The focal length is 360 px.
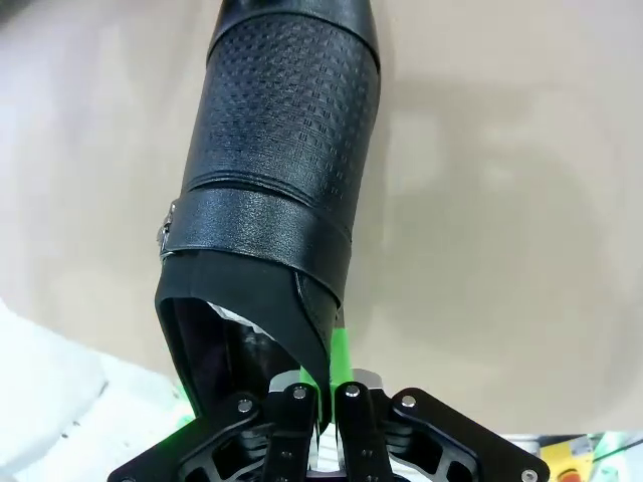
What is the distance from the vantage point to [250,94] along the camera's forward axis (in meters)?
0.12

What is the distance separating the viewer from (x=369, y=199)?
216 mm

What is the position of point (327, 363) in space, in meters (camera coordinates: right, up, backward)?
(0.002, -0.036, -0.111)

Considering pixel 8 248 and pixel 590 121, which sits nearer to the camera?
pixel 590 121

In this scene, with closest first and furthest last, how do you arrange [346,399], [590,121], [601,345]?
[346,399] → [590,121] → [601,345]

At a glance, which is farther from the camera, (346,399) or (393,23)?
(393,23)

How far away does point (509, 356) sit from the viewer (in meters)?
0.23

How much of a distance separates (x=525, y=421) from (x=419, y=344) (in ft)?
0.40

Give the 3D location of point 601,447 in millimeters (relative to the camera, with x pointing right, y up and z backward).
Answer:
(405, -288, -356)

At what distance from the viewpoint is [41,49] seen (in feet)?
0.78

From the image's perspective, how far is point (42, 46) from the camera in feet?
0.78

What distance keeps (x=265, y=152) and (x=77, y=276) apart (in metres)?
0.31

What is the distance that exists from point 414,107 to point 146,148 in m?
0.19

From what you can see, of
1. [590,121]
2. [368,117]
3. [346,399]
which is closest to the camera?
[346,399]

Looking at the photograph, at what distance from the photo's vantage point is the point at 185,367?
0.427ft

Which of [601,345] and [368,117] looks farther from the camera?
[601,345]

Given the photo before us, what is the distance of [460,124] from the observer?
0.19m

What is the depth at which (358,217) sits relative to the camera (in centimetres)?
22.1

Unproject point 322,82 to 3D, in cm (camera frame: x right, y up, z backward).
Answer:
(0.0, 5.8, -11.9)

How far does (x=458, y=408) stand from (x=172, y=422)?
429mm

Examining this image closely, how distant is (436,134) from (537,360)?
17.3 centimetres

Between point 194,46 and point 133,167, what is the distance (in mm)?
104

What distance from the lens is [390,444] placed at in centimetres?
9.7
